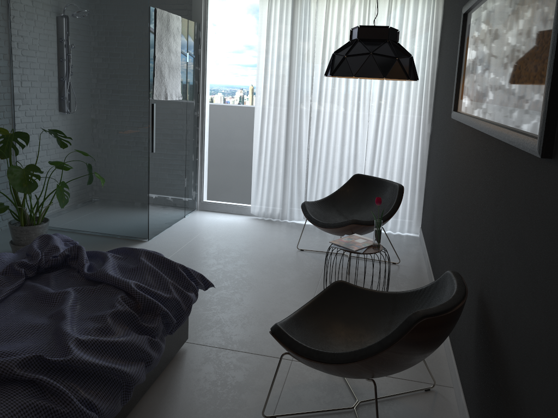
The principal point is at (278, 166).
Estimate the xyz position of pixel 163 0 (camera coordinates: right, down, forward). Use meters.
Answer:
(-1.30, -1.86, 5.38)

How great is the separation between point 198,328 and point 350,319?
1.00m

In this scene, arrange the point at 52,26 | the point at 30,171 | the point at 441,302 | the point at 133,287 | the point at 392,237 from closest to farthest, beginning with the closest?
the point at 133,287 → the point at 441,302 → the point at 30,171 → the point at 52,26 → the point at 392,237

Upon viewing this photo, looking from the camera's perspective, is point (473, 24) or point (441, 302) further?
point (473, 24)

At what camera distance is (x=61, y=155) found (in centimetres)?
452

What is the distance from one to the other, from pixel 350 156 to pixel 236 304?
2317mm

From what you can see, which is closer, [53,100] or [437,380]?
[437,380]

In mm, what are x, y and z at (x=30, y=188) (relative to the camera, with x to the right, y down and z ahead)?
(-1795, 163, 3474)

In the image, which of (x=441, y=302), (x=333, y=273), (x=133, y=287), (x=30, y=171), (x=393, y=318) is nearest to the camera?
(x=133, y=287)

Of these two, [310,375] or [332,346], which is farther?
[310,375]

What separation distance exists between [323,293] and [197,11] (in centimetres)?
373

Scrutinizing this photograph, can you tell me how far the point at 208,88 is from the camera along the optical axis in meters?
5.42

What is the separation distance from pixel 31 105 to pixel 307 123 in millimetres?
2690

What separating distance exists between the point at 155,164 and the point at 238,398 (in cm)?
260

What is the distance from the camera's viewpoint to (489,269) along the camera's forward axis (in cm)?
200

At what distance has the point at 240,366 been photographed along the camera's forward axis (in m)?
2.59

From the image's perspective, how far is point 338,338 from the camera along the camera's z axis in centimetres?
237

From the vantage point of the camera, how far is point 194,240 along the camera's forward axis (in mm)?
4561

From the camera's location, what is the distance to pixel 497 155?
2.04 m

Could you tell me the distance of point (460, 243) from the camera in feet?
8.92

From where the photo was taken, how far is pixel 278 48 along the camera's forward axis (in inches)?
198

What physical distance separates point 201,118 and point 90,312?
365 cm

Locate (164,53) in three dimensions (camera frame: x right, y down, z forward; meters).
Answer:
(-1.05, -1.04, 4.44)
